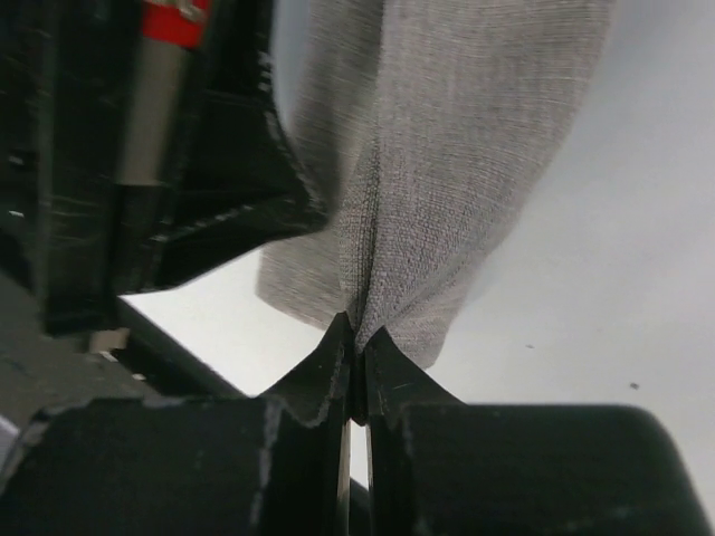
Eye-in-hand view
### The spot at pixel column 497, row 27 or the spot at pixel column 22, row 329: which one is nearer the camera?
the spot at pixel column 497, row 27

### distance from camera to the spot at pixel column 411, row 372 in inches?
3.6 inches

### How much is the distance from the spot at pixel column 501, row 41 to the spot at pixel column 22, row 329 in inches?
11.9 inches

### what depth is the spot at pixel column 136, row 346 at
(in inches)
10.1 inches

